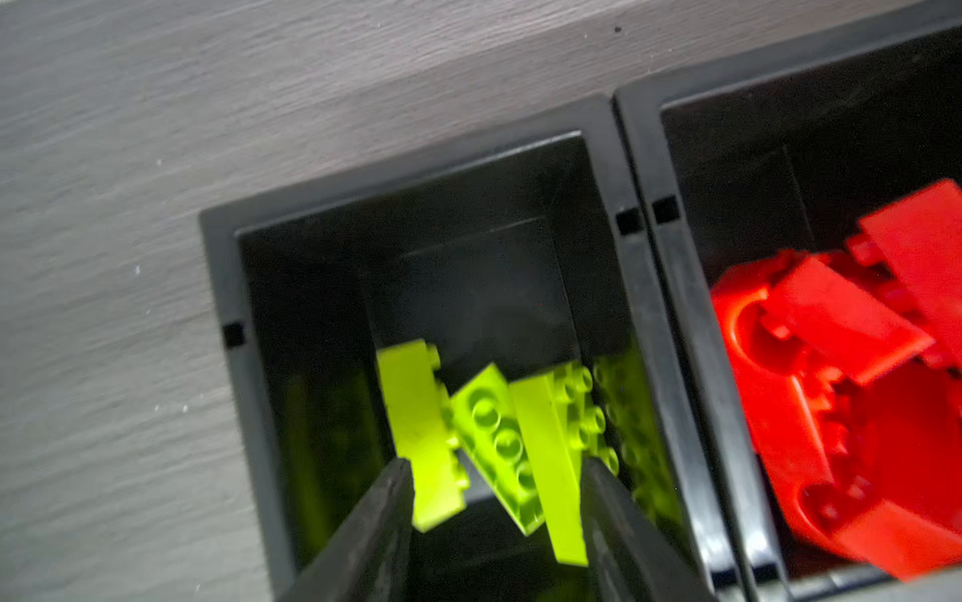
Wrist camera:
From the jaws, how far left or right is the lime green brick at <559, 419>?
Best guess: 2.7 centimetres to the right.
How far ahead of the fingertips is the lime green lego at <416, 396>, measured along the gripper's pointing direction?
4.1 centimetres from the fingertips.
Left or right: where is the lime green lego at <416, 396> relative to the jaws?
It's left for the lime green lego at <416, 396>.
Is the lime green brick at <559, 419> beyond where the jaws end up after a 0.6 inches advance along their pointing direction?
yes
